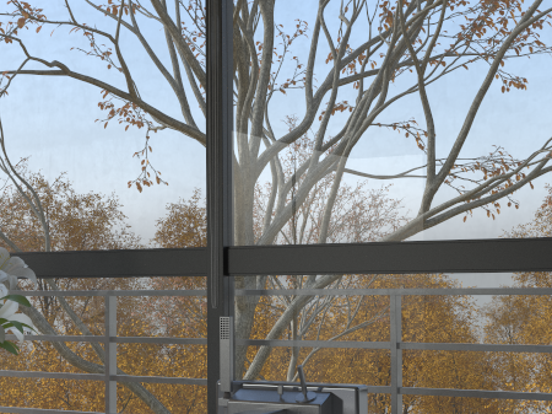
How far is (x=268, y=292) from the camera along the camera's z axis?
21.8 ft

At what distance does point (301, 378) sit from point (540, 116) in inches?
98.4

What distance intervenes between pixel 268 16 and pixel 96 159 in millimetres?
10878

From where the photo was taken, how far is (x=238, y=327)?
16.1 metres

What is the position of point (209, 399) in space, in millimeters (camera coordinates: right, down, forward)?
(-210, 605, 3395)

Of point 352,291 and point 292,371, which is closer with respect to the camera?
point 352,291

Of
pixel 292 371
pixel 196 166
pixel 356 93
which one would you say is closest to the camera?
pixel 356 93

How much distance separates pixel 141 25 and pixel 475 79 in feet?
6.32

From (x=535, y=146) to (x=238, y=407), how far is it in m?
2.44

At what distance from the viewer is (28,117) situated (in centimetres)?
610

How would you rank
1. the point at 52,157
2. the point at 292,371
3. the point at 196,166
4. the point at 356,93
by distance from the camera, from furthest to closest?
1. the point at 292,371
2. the point at 52,157
3. the point at 196,166
4. the point at 356,93

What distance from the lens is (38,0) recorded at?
6.22 metres

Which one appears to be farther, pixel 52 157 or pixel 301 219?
pixel 52 157

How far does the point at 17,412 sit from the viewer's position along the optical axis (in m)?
7.66

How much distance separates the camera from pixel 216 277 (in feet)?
11.2

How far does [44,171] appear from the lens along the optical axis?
583 cm

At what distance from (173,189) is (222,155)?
6.68ft

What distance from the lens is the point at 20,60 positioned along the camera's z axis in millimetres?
6250

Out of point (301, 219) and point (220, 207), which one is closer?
point (220, 207)

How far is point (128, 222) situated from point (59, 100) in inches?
34.0

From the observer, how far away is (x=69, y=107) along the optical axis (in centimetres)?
592

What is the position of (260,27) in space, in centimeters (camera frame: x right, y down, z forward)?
(-8, -89, 544)

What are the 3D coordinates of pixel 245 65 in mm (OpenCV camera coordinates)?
(-446, -2078, 16142)
